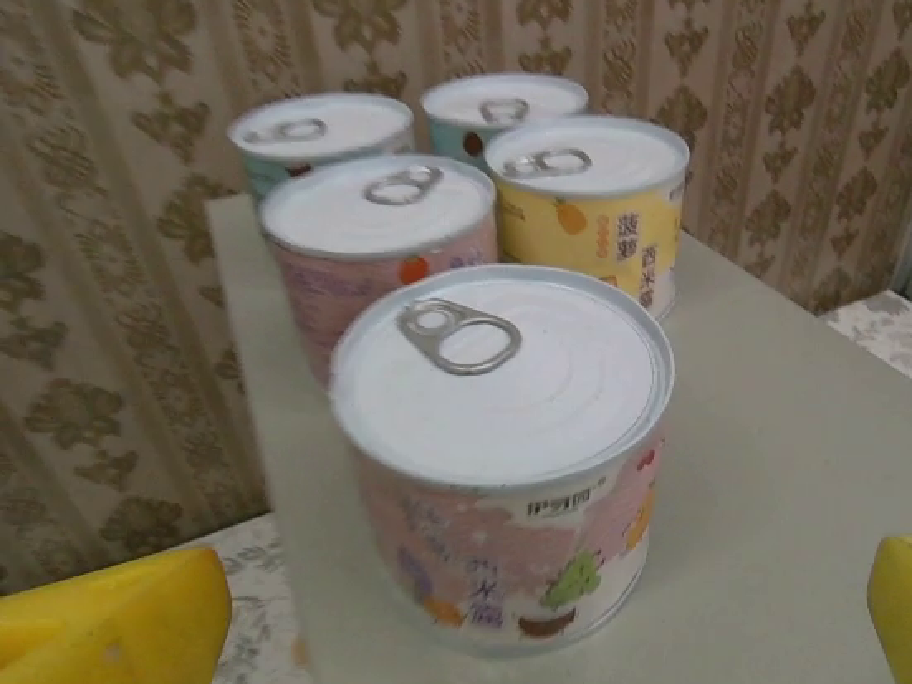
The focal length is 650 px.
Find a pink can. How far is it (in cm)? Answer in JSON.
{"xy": [497, 454], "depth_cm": 12.1}
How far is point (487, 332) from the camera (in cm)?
15.3
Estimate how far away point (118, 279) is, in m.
0.472
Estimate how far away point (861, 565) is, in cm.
16.6
